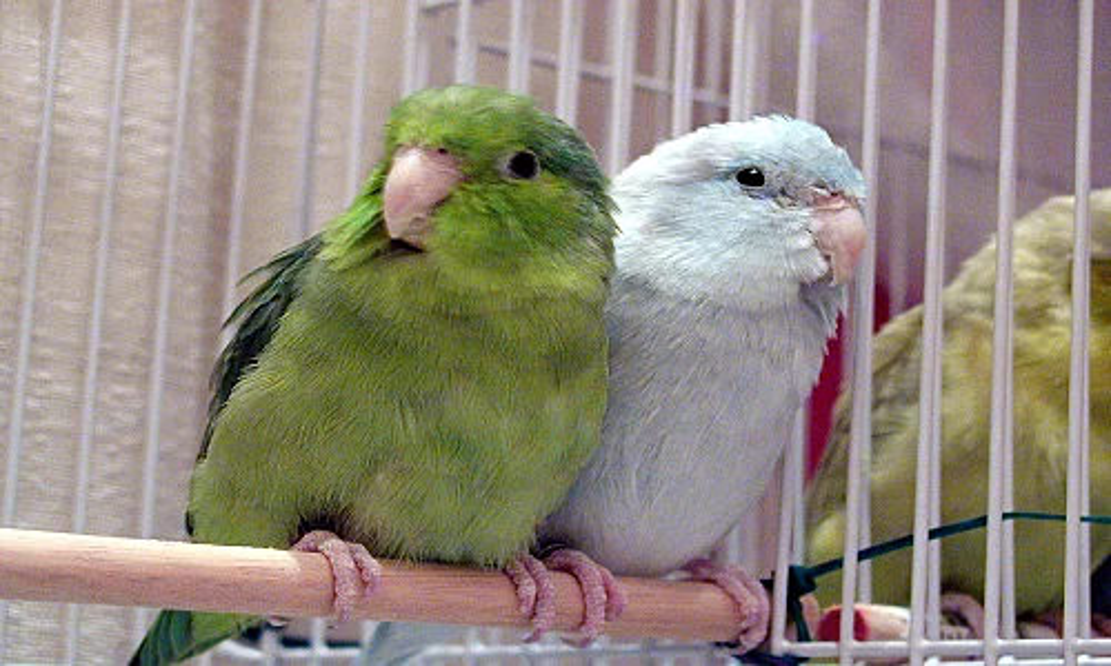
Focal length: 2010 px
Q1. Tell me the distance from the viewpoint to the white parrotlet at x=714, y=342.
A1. 348 millimeters, roughly.

